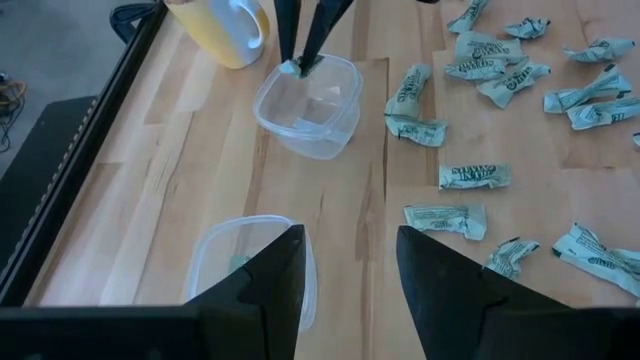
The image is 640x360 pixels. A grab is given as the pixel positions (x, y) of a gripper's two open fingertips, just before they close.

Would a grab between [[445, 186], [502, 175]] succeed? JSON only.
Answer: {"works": false, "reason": "slips"}

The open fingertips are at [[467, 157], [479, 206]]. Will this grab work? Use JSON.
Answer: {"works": true}

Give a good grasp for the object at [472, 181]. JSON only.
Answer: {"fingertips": [[470, 158], [476, 202]]}

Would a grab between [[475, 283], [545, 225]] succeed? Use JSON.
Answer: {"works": true}

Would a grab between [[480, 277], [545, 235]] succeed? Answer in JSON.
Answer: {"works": true}

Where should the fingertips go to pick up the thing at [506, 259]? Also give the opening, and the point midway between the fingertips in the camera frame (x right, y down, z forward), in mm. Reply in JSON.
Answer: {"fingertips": [[488, 284], [535, 226]], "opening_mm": 55, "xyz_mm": [132, 50, 223]}

